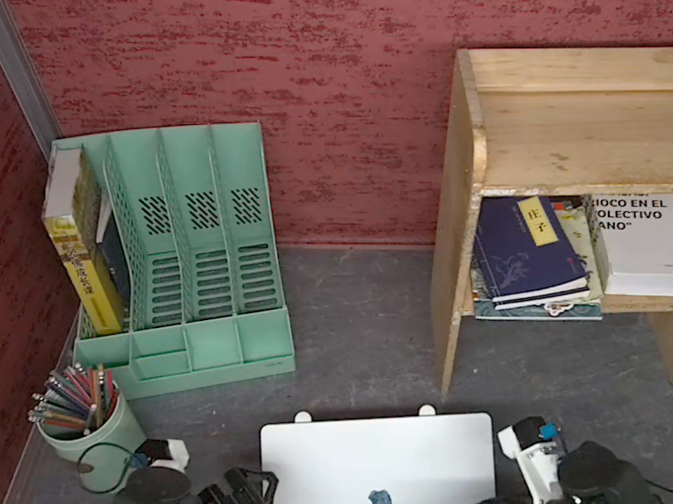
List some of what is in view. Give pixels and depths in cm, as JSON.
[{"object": "dark book in organizer", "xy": [111, 244], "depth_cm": 101.5}, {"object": "book stack under blue book", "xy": [590, 308], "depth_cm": 86.3}, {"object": "yellow book", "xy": [62, 200], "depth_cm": 91.3}, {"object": "coloured pencils bundle", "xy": [74, 400], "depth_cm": 86.5}, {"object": "dark blue book", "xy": [526, 257], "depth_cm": 88.8}, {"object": "green plastic file organizer", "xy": [187, 215], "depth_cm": 116.5}]
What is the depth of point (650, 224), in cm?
91.6
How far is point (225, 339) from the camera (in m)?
1.02
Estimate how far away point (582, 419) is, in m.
1.01
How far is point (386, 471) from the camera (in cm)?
83.1
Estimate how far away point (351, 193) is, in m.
1.17
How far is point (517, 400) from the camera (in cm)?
103.0
